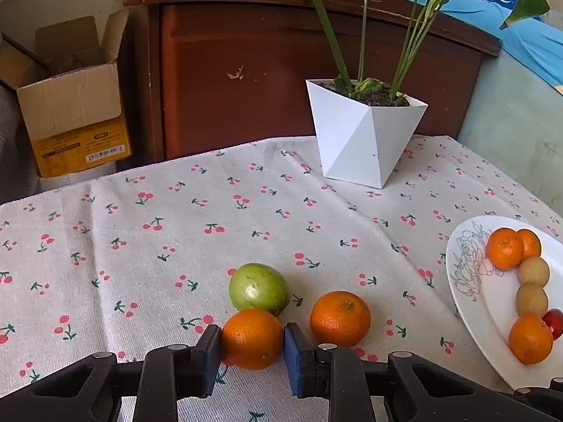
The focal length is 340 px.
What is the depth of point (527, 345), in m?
0.151
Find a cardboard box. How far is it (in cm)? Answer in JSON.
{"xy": [72, 112], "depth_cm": 33.5}
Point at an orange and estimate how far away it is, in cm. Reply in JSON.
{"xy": [340, 314], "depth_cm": 16.3}
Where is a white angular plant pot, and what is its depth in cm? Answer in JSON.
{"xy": [363, 141], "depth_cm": 26.6}
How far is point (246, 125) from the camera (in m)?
0.316
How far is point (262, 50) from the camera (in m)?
0.266
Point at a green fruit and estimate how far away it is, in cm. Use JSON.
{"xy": [255, 285], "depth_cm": 17.2}
